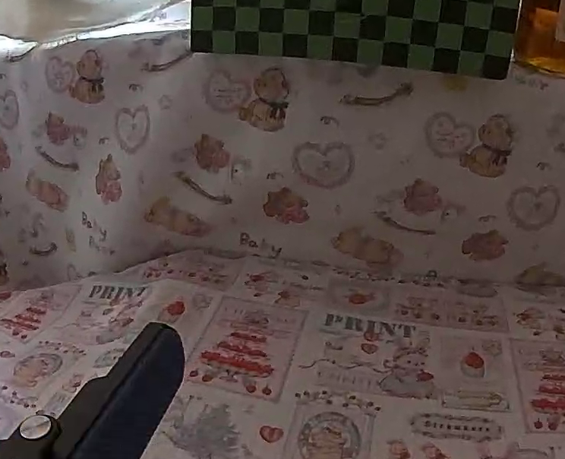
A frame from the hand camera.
Q: Tell me the distance from the viewpoint to pixel (453,112). (Unit: metres) Just the number.
A: 0.242
Q: Pixel (446,447) vs pixel (459,280), which is nearer the lens?
A: pixel (446,447)
Q: Pixel (446,447) to pixel (459,280), how far in metres? Just the number.
A: 0.141
